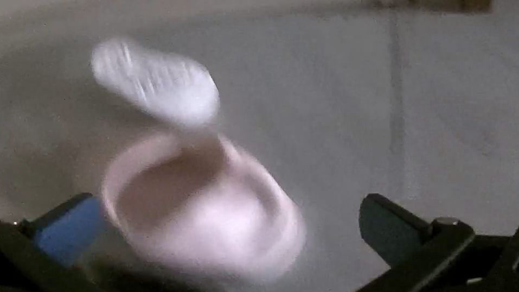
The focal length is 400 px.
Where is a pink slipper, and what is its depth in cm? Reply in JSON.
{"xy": [194, 204], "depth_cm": 27.0}
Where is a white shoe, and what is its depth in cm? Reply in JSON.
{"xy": [171, 87], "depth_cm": 39.6}
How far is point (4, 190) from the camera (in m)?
0.441
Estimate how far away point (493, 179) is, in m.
0.257
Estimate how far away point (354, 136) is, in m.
0.332
